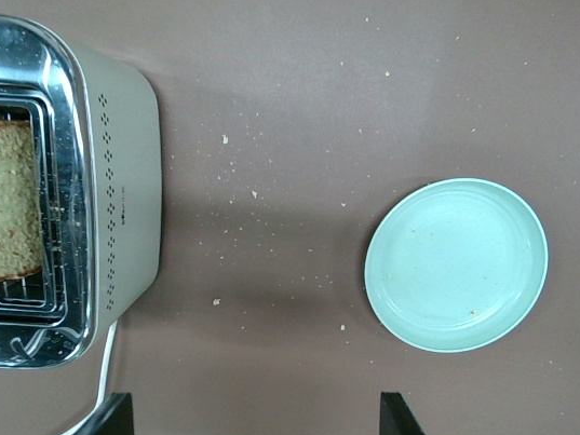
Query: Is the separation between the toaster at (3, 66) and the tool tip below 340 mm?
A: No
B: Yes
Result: B: Yes
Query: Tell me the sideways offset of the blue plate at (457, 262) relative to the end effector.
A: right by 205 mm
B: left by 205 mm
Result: A: right by 205 mm
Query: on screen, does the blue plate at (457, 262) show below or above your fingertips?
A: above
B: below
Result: A: above
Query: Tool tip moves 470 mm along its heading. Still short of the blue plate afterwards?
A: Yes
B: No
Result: B: No
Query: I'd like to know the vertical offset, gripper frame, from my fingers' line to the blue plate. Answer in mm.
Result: up by 13 mm
